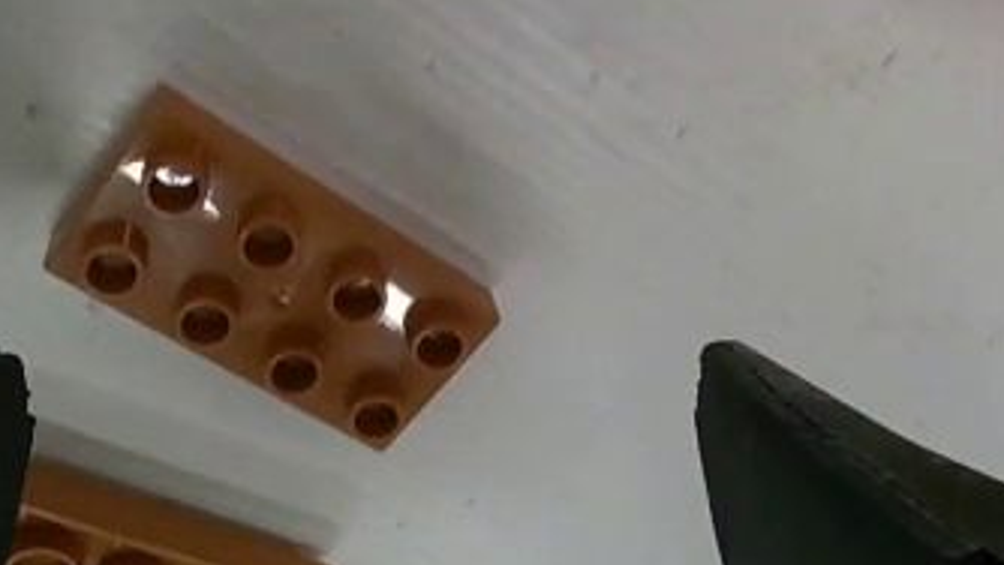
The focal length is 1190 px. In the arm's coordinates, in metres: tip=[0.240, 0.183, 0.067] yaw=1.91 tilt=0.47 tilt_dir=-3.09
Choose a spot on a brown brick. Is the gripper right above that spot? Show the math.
Brown brick: pixel (272, 271)
Spot straight below the gripper: (334, 247)
Offset right in the picture ≈ -0.010 m
Offset up in the picture ≈ -0.002 m
Picture right, in the arm's axes = (cos(yaw), sin(yaw)) = (cos(1.91), sin(1.91)) = (-0.333, 0.943)
Picture up, in the arm's axes = (-sin(yaw), cos(yaw)) = (-0.943, -0.333)
Move = offset right · picture right + offset up · picture up = -0.010 · (-0.333, 0.943) + (-0.002) · (-0.943, -0.333) = (0.005, -0.009) m
Target = tip + move = (0.240, 0.183) + (0.005, -0.009) = (0.245, 0.174) m
Distance to move = √(0.005² + (-0.009)²) = 0.010 m
Lined up (within 0.02 m)? 0.010 < 0.02, so yes
